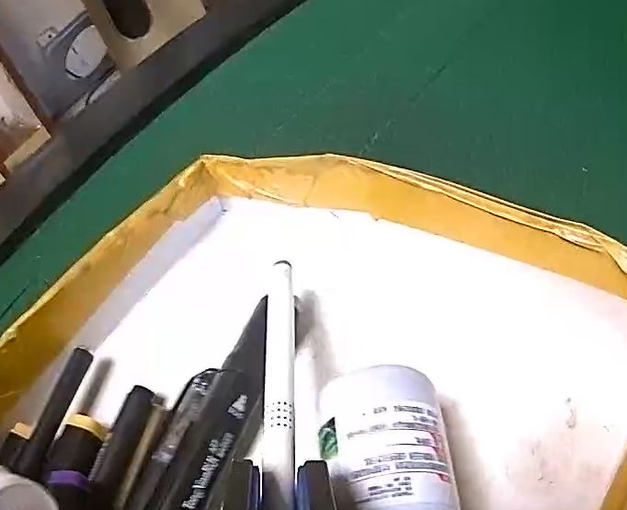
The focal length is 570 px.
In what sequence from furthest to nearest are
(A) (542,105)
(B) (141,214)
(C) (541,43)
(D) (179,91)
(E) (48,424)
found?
1. (D) (179,91)
2. (C) (541,43)
3. (A) (542,105)
4. (B) (141,214)
5. (E) (48,424)

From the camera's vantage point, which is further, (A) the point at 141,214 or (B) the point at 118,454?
(A) the point at 141,214

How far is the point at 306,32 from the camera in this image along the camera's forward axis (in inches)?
12.72

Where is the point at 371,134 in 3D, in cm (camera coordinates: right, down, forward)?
(2.6, -5.3, 24.4)

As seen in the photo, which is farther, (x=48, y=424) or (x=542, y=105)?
(x=542, y=105)

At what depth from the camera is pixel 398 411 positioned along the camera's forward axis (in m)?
0.130

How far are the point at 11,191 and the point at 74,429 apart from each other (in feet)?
0.601

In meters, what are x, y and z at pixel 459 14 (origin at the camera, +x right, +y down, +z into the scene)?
(0.086, -0.143, 0.305)

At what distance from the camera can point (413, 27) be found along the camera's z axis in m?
0.303

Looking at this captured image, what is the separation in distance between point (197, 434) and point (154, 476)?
1.7cm

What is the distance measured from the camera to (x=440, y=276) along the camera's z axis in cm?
17.4

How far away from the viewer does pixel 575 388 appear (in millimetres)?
142

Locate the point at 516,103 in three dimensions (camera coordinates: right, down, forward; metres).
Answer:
(0.092, -0.071, 0.241)

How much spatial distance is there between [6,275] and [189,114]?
12.5 centimetres

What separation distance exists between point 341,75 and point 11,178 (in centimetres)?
19.5

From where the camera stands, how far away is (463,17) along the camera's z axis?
0.302 metres

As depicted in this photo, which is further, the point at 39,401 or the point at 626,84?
the point at 626,84

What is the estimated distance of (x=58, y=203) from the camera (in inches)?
10.76

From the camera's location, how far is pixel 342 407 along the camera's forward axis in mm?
135

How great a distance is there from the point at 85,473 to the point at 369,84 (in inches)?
8.43

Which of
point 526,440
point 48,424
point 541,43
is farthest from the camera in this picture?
point 541,43

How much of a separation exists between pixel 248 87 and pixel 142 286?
5.44 inches

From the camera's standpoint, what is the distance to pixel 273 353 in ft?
0.491
